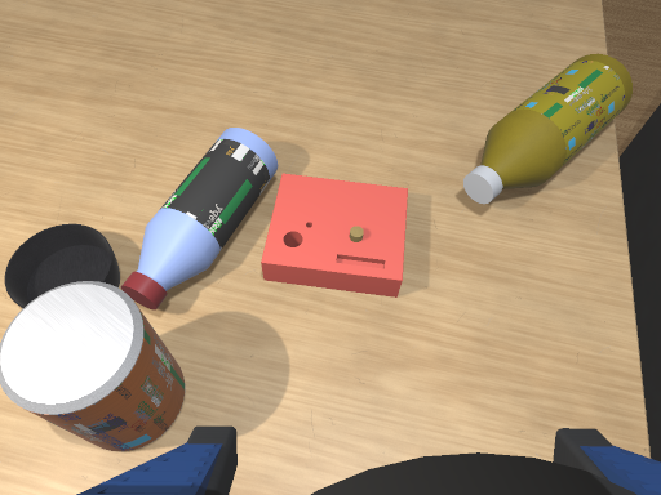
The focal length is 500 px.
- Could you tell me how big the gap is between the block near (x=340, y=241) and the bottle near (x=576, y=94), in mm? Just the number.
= 49
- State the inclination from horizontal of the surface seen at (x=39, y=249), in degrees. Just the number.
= 84
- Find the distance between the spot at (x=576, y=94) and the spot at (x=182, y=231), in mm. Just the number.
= 353
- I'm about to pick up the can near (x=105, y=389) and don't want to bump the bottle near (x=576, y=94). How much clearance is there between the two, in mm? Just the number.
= 273
